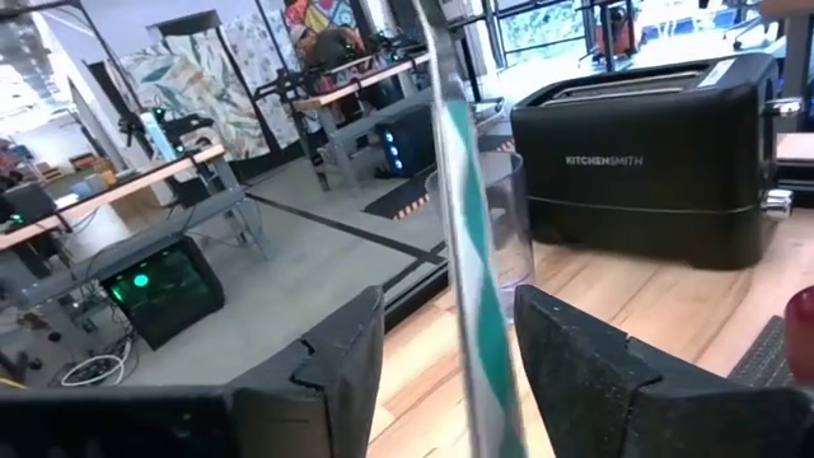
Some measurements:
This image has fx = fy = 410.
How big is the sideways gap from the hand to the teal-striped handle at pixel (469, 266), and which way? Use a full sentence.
In the left-right direction, the teal-striped handle at pixel (469, 266) is displaced from the claw by 0.2 inches right.
